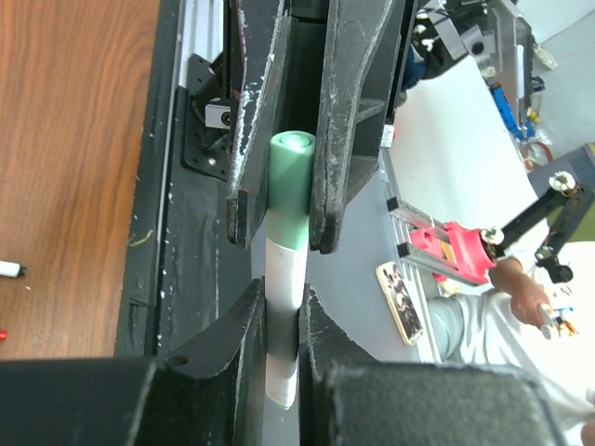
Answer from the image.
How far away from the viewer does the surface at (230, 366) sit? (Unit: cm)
7.1
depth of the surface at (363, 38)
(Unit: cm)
9.4
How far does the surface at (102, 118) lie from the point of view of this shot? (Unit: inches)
15.2
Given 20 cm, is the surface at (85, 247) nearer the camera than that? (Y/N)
N
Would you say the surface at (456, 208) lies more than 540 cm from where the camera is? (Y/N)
N
